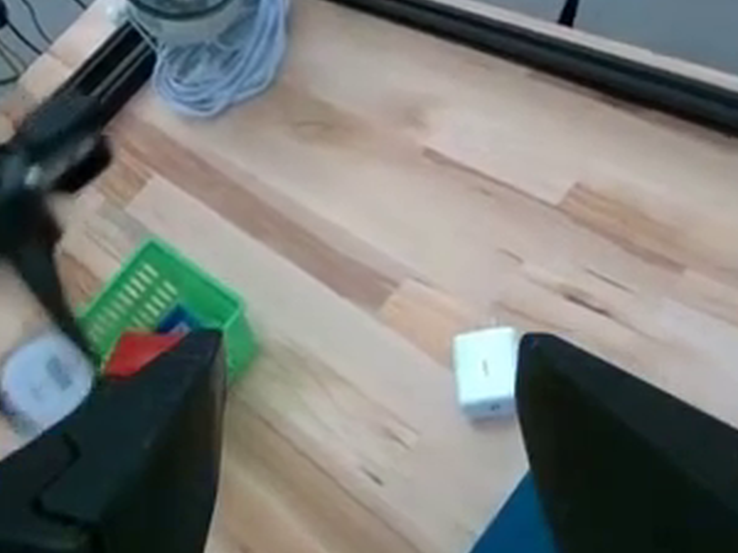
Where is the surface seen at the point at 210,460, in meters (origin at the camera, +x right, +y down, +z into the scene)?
(-0.019, 0.022, 0.095)

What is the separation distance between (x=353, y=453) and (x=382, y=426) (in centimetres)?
2.5

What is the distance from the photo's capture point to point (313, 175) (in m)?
0.63

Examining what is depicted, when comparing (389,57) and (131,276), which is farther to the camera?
(389,57)

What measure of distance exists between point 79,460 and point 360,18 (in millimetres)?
682

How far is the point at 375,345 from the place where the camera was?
0.54 meters

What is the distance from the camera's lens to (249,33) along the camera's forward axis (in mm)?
685

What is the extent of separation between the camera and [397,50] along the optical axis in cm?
66.8

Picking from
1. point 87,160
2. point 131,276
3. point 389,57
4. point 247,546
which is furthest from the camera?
point 389,57

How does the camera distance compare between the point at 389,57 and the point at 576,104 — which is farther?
the point at 389,57

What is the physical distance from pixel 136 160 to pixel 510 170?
342mm

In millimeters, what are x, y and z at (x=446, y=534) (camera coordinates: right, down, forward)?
(42, 144, 461)

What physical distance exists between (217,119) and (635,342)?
405mm

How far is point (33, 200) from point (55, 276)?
0.110 ft

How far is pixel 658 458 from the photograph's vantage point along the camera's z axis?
7.5 cm

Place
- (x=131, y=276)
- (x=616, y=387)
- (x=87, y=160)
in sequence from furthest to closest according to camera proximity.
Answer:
(x=131, y=276) → (x=87, y=160) → (x=616, y=387)

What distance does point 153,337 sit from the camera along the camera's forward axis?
22.25 inches

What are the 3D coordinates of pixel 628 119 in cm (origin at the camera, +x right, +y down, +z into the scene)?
(17.6, -10.8, 55.8)

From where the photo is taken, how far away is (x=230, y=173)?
0.66m

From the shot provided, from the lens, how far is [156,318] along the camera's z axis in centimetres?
59.4

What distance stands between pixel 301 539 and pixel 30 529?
45.2cm

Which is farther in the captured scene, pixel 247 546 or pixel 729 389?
pixel 247 546

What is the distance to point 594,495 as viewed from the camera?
0.09 metres
